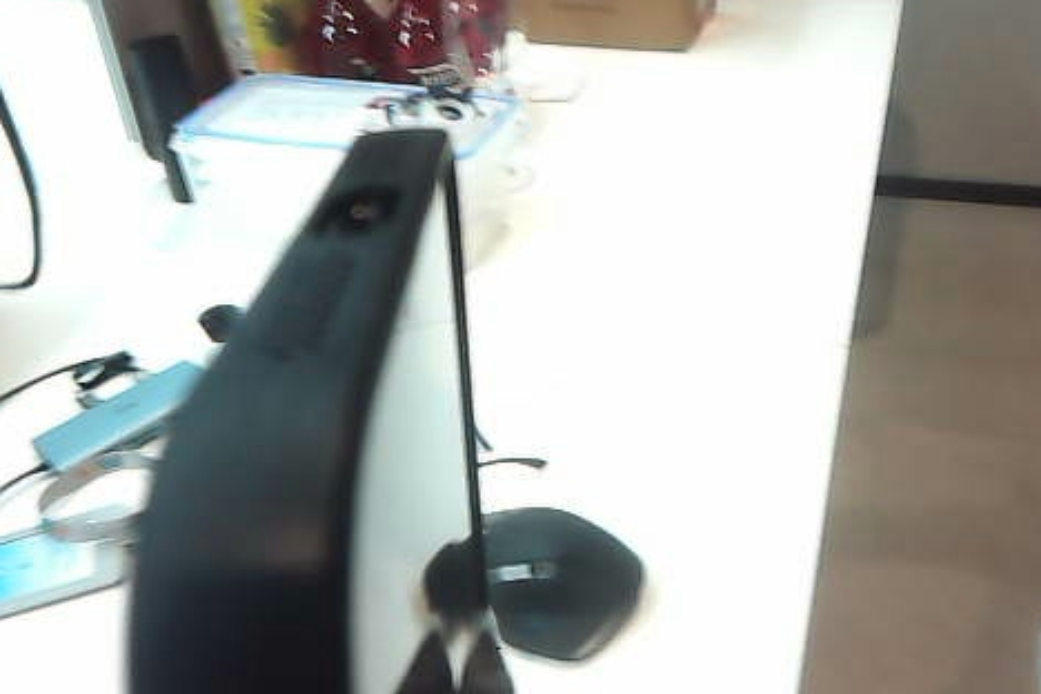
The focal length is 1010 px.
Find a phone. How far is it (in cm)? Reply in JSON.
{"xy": [30, 568], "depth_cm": 61.9}
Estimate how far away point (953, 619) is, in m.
1.41
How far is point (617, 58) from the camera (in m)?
1.28
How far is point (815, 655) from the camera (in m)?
1.38
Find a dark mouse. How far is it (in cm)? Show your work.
Position in the image: (563, 579)
Edges: (562, 512), (562, 659)
Apparent size = 659 - 512 = 147 px
Actual size ≈ 7.7 cm
Distance = focal length × actual size / apparent size = 1010 × 7.7 / 147 = 52.9 cm
